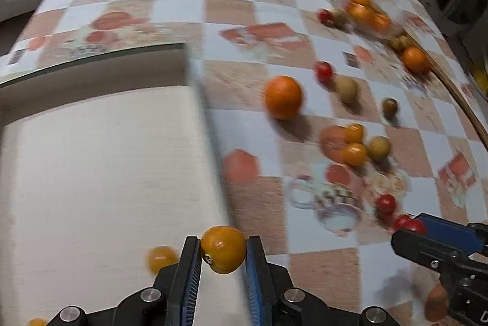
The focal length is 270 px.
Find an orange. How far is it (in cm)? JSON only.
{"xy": [282, 91], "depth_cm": 21.1}
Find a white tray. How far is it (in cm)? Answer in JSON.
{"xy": [94, 163], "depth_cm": 20.1}
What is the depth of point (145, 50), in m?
0.21
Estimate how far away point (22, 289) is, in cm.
15.4
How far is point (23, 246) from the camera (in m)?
0.17
